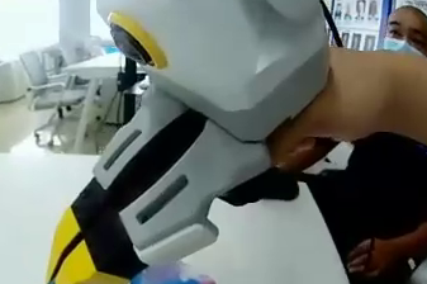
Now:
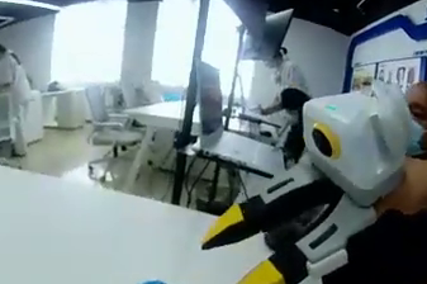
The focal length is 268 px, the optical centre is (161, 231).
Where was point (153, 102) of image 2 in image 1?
[94, 55]
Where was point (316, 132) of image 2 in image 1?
moved
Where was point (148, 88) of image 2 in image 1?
[89, 43]
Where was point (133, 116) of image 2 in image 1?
[74, 72]
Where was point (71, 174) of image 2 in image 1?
[18, 146]
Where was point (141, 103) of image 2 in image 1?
[82, 59]
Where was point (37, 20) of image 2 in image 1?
out of view
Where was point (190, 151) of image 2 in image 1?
[139, 90]
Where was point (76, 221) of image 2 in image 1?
[1, 203]
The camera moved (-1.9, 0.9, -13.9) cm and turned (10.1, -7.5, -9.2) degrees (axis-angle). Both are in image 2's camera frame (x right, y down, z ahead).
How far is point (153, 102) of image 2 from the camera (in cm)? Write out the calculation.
Match in image 1: (94, 55)
Lens distortion: too large to triangulate
Depth by eye ~ 343.3 cm
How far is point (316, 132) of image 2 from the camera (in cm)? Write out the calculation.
Match in image 1: it moved, so can't triangulate
Depth by eye ~ 15.2 cm
